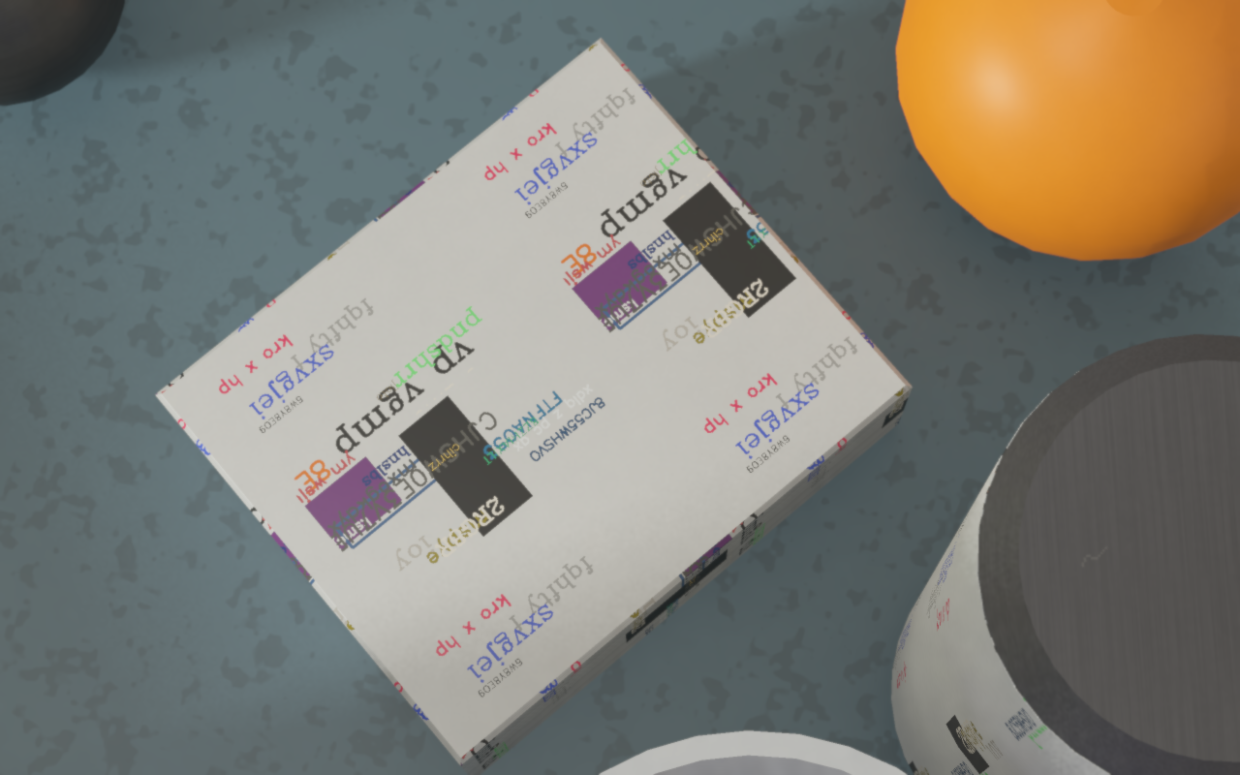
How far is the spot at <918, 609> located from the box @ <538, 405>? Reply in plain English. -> It comes to 2.6 inches.
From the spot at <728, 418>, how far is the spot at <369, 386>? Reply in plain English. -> It's about 2.2 inches.
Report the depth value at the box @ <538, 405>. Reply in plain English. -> Looks like 16.4 inches.
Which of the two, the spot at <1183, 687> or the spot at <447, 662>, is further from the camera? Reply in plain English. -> That would be the spot at <447, 662>.
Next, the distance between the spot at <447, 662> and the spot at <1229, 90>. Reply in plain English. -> It's about 5.6 inches.
